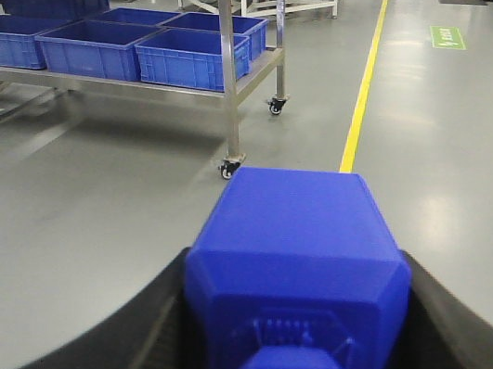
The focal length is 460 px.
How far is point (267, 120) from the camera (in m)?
2.54
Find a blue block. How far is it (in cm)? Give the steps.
Location: (298, 266)
Opposite edges: (186, 286), (408, 286)
Apparent size = 408 − 186 = 222 px
True size ≈ 4.4 cm
Depth = focal length × true size ÷ apparent size = 460 × 4.4 ÷ 222 = 9.1 cm
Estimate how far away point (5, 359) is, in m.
1.24
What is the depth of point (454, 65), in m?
3.40
